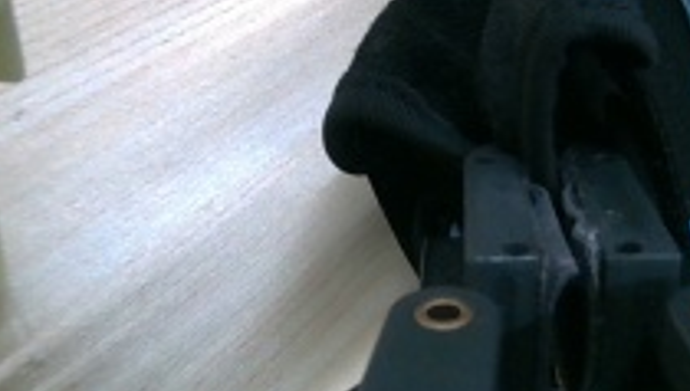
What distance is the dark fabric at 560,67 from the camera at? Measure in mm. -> 83 millimeters
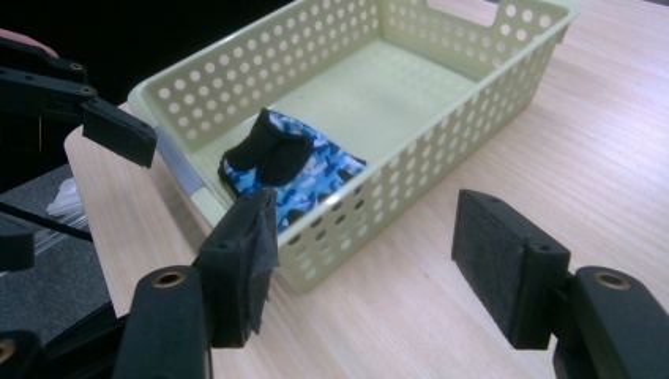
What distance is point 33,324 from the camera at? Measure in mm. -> 948 millimeters
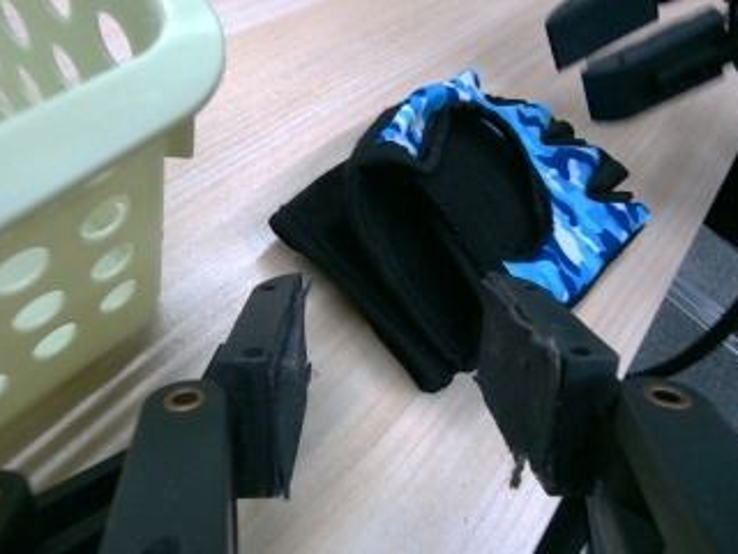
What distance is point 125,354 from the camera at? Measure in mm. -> 123 millimeters
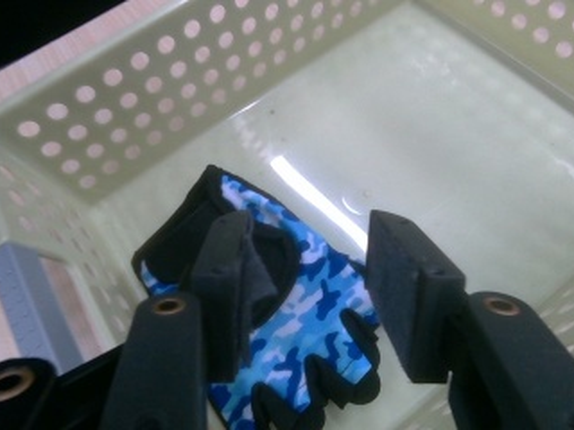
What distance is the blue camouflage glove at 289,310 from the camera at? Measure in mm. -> 171 millimeters
